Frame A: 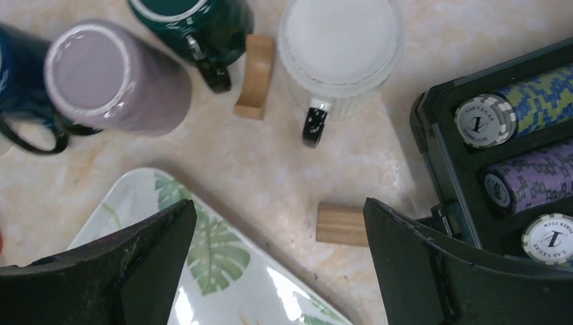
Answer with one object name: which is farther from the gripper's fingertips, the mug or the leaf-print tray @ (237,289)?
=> The leaf-print tray
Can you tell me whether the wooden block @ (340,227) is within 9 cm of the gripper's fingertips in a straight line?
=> Nope
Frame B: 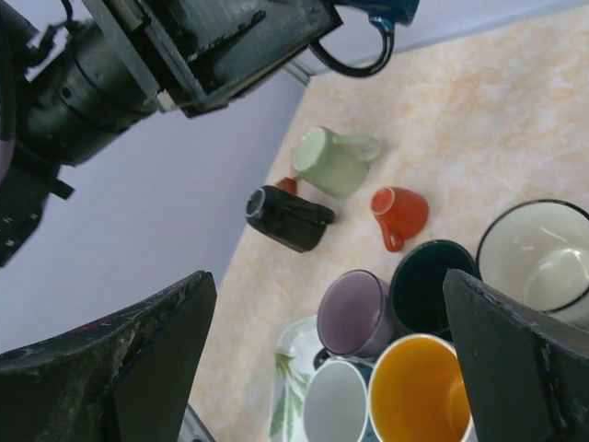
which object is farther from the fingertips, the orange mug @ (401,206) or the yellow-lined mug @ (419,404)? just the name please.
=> The orange mug
